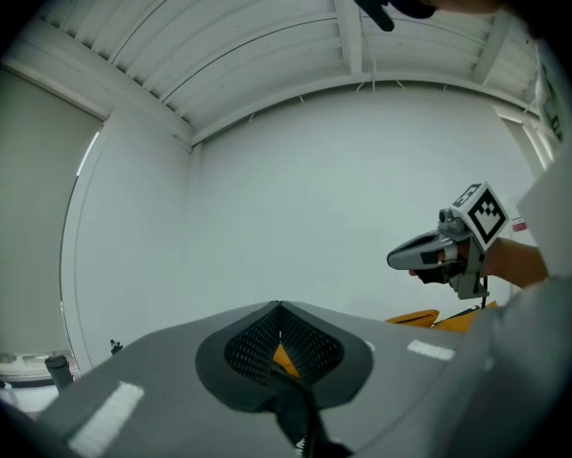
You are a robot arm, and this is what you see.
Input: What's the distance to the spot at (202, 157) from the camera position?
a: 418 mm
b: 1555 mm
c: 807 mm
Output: b
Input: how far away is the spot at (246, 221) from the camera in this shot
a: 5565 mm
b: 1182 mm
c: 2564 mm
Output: b
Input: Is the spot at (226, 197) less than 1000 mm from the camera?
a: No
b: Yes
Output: a
